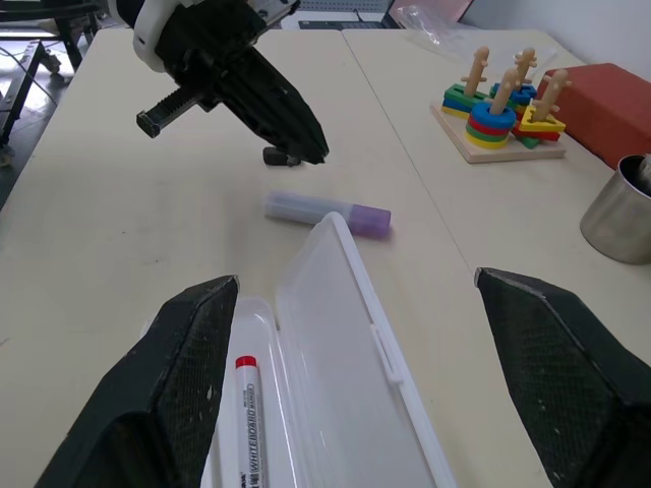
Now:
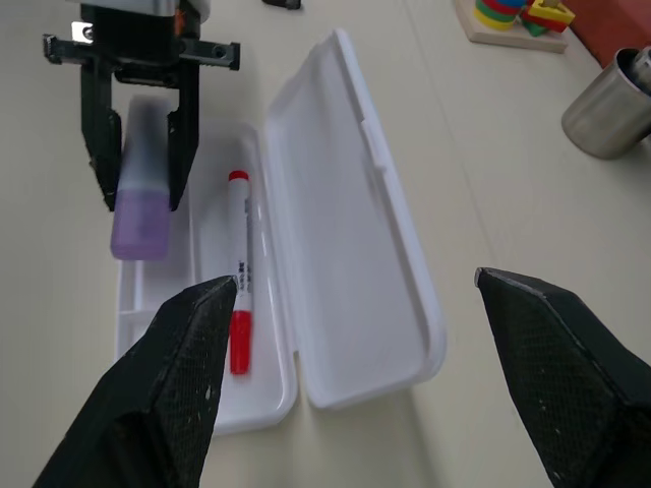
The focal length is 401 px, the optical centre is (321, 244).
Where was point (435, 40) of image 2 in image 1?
[434, 169]
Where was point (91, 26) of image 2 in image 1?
moved
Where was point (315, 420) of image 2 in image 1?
out of view
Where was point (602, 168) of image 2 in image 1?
[638, 274]
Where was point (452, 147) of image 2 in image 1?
[469, 282]
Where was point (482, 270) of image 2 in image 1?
on the gripper
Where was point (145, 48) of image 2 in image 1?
moved
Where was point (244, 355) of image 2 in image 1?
out of view
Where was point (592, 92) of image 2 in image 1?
[604, 200]
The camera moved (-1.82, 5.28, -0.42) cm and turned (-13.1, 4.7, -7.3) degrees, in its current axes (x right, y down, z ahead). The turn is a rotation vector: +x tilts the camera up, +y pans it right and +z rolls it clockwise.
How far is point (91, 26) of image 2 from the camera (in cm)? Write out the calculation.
Match in image 1: it moved, so can't triangulate
Estimated depth ≈ 17.3 cm
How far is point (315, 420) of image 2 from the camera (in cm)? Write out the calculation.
Match in image 1: out of view, so can't triangulate
Estimated depth ≈ 21.6 cm
